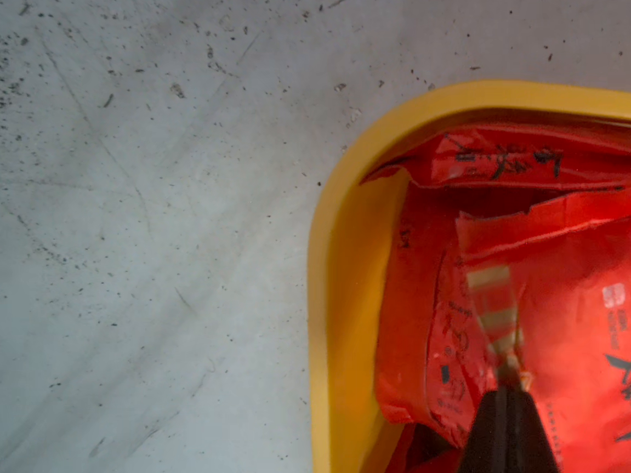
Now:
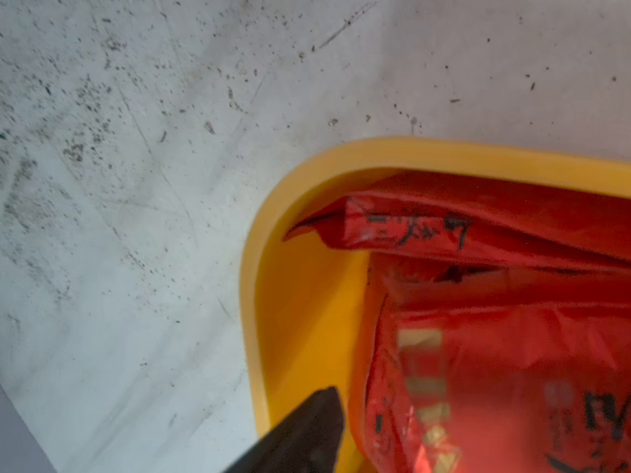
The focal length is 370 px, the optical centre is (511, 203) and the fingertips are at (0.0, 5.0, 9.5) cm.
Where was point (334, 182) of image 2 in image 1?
[424, 125]
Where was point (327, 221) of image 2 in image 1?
[411, 162]
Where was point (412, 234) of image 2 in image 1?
[504, 169]
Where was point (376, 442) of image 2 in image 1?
[445, 390]
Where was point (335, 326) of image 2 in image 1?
[375, 287]
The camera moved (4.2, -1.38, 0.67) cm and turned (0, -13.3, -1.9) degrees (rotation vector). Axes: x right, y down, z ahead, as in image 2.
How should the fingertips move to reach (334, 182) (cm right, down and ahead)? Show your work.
Match in image 1: (424, 125)
Lens distortion: small
With the camera's turn undone = (424, 125) rotated by (0, 13.3, 1.9) degrees = (514, 126)
Disparity in x = 514 − 334 = 180 px
Pixels from centre = 514 − 511 = 3 px
Depth = (focal length × move right − pixels from centre × move ahead) ÷ disparity = (370 × 4.2 − 3 × 0.67) ÷ 180 = (1554 − 2.01) ÷ 180 = 1551.99 ÷ 180 = 8.6 cm
Right of the camera = (x − centre x) × depth ÷ focal length = (334 − 511) × 8.6 ÷ 370 = -4.1 cm
Down from the camera = (y − centre y) × depth ÷ focal length = (182 − 203) × 8.6 ÷ 370 = -0.5 cm
From the fingertips = (right, down, depth) − fingertips = (-4.1, -0.5, 8.6) − (0.0, 5.0, 9.5) = (-4.1, -5.5, -0.9) cm
Between the fingers? no
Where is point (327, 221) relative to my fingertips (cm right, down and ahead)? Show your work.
Match in image 1: (411, 162)
Lens distortion: small
With the camera's turn undone = (411, 162) rotated by (0, 13.3, 1.9) degrees = (501, 162)
Disparity in x = 501 − 327 = 174 px
Pixels from centre = 501 − 511 = -10 px
Depth = (focal length × move right − pixels from centre × move ahead) ÷ disparity = (370 × 4.2 − (-10) × 0.67) ÷ 174 = (1554 − (-6.7)) ÷ 174 = 1560.7 ÷ 174 = 9.0 cm
Right of the camera = (x − centre x) × depth ÷ focal length = (327 − 511) × 9.0 ÷ 370 = -4.5 cm
Down from the camera = (y − centre y) × depth ÷ focal length = (221 − 203) × 9.0 ÷ 370 = 0.4 cm
From the fingertips = (right, down, depth) − fingertips = (-4.5, 0.4, 9.0) − (0.0, 5.0, 9.5) = (-4.5, -4.6, -0.5) cm
Between the fingers? no
